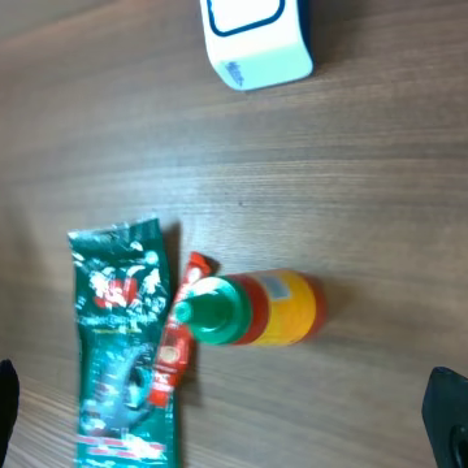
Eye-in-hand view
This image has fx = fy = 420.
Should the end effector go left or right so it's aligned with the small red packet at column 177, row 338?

left

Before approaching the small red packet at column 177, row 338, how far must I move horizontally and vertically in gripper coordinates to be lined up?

4.5 cm left, then 19.7 cm down

